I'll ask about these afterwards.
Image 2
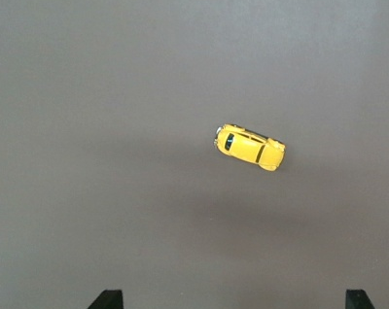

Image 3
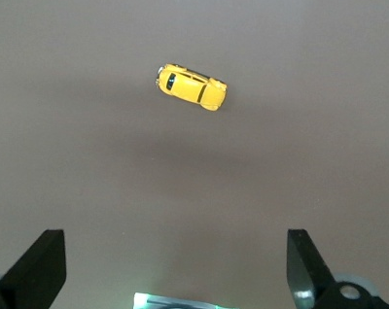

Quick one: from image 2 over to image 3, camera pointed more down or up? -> down
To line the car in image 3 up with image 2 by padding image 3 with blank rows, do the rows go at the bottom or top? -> top
